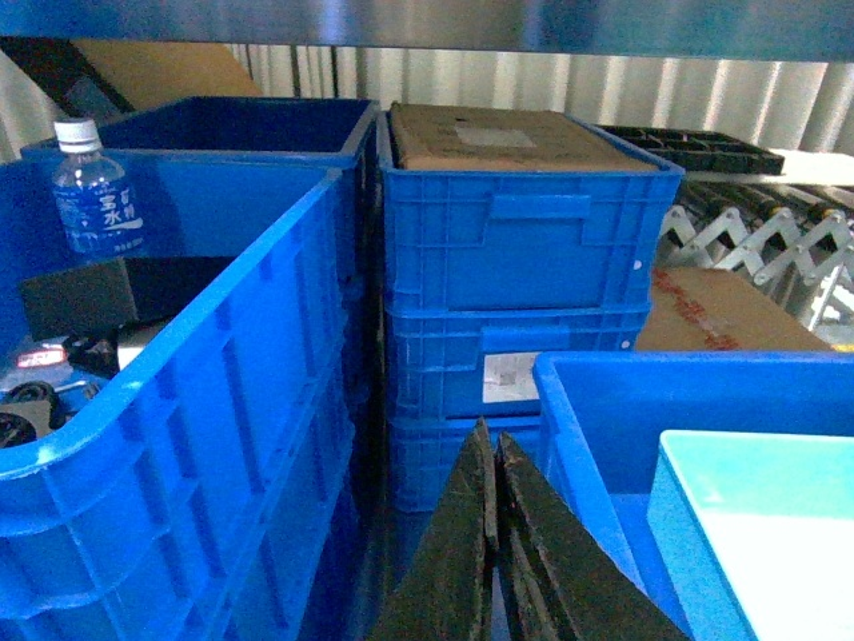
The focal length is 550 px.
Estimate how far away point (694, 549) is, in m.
0.416
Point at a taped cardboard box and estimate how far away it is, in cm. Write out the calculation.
Position in the image: (451, 139)
Endpoints: (394, 135), (615, 147)
Size in the image = sqrt((615 - 394)^2 + (147 - 135)^2) = 221 px
True size ≈ 28.2 cm
Depth = focal length * true size / size in the image = 550 * 28.2 / 221 = 70.2 cm
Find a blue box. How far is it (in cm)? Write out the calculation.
Position in the image: (475, 239)
Endpoints: (385, 213), (661, 224)
Size in the image = sqrt((661 - 385)^2 + (224 - 213)^2) = 276 px
True size ≈ 30.0 cm
Depth = focal length * true size / size in the image = 550 * 30.0 / 276 = 59.8 cm
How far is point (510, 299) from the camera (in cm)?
61.4
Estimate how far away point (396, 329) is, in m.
0.608
